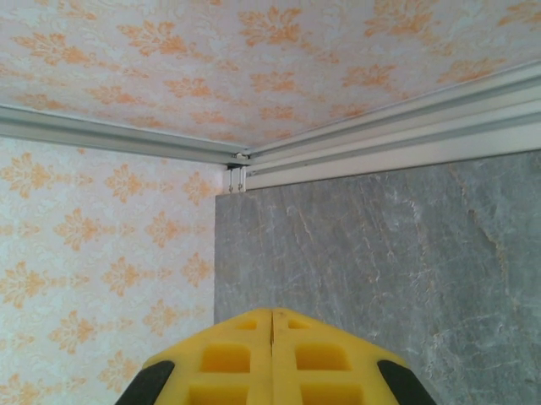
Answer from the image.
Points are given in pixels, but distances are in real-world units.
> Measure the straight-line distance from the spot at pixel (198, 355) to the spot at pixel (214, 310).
22.1 inches
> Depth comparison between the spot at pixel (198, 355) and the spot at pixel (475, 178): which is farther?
The spot at pixel (475, 178)
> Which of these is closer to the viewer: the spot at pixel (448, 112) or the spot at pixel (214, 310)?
The spot at pixel (448, 112)
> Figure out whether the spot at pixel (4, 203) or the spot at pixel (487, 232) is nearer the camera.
The spot at pixel (487, 232)
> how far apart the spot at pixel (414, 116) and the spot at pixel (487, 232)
5.8 inches
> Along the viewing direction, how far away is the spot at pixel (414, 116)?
14.0 inches
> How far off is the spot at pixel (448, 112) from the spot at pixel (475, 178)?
3.2 inches
